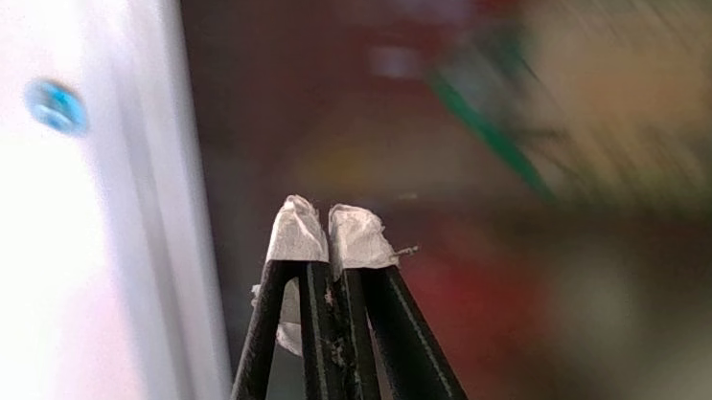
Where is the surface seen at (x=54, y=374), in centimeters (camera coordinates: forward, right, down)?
(77.1, -41.0, 23.6)

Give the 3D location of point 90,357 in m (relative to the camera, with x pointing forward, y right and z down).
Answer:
(0.745, -0.345, 0.203)

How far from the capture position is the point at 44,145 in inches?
24.49

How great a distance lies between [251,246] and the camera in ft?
1.609

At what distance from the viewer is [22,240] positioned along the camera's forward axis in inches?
26.74

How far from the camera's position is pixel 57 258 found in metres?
0.682

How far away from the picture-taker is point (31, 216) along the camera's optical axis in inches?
26.07

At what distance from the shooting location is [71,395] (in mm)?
782

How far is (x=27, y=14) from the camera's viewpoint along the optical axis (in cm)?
56.7

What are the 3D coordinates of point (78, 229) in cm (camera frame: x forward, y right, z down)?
(66.1, -31.7, 3.2)

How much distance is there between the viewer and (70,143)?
0.617 meters

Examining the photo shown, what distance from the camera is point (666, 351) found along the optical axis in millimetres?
441
